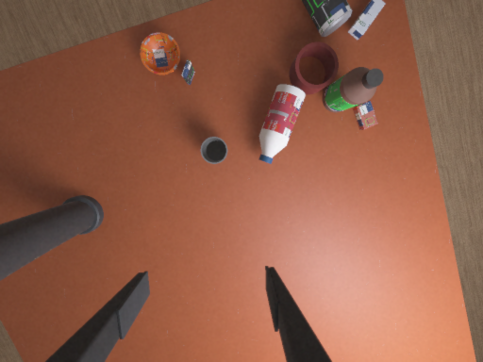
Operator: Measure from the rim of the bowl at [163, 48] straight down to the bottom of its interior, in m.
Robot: 0.022
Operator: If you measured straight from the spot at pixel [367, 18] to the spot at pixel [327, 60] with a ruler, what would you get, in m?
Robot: 0.122
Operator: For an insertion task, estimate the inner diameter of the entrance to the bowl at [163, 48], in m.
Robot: 0.074
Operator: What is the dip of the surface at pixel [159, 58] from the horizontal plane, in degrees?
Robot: 0
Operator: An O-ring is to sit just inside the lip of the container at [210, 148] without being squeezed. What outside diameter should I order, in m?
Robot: 0.051
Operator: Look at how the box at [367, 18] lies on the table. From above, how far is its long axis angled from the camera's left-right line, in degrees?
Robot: 55
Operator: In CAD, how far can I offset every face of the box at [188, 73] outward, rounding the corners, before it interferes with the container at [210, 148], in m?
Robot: 0.128
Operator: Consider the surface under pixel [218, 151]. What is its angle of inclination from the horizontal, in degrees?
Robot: 0
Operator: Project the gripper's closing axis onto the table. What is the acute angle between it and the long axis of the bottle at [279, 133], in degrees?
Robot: 68
